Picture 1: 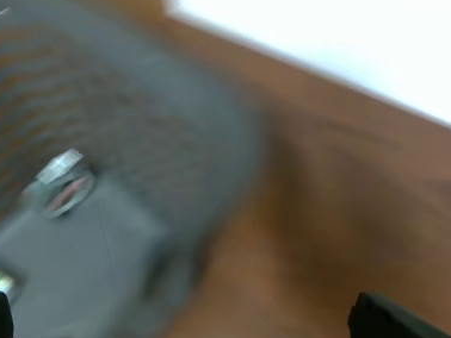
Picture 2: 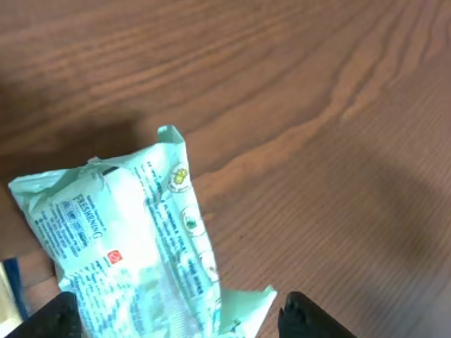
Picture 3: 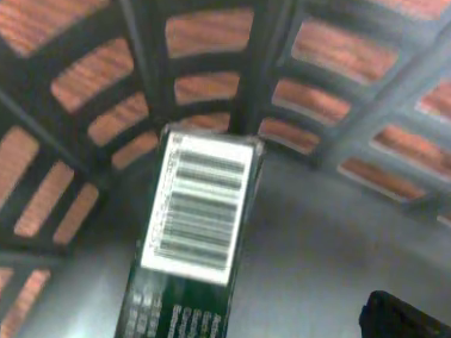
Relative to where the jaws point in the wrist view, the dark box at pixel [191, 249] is 0.023m up.
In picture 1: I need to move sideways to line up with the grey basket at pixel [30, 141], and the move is 0.165m left.
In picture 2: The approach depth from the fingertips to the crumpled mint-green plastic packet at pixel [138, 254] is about 0.054m.
